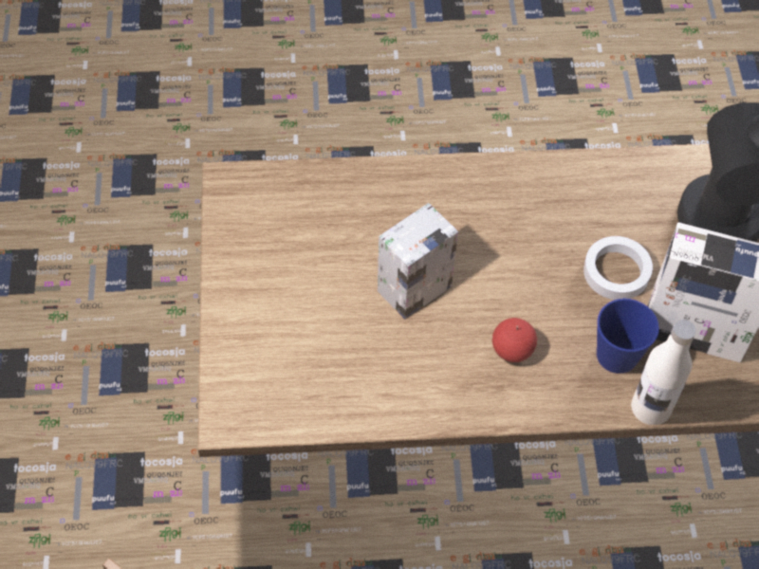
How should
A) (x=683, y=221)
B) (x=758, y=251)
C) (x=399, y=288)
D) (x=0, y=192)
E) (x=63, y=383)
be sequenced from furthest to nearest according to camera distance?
(x=0, y=192)
(x=63, y=383)
(x=683, y=221)
(x=399, y=288)
(x=758, y=251)

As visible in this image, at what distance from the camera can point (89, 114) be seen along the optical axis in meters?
3.092

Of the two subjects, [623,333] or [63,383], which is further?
[63,383]

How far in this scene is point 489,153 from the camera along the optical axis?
220.1 centimetres

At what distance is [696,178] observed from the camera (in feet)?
7.014

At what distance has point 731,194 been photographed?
198.3cm

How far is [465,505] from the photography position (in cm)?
258.8

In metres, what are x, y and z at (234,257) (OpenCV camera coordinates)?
(-0.229, -0.043, 2.082)

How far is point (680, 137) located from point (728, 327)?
124.0cm

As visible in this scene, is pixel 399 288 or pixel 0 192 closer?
pixel 399 288

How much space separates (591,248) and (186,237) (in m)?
1.135

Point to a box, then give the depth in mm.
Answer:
(709, 290), 1868 mm

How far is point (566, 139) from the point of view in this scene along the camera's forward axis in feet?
10.089

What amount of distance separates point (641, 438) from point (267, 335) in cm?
99.6

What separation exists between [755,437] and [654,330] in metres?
0.867

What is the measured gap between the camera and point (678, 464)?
8.670 ft

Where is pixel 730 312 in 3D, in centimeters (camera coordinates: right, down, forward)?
(50.6, 4.0, 189.6)

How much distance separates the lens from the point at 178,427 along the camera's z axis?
2668 mm
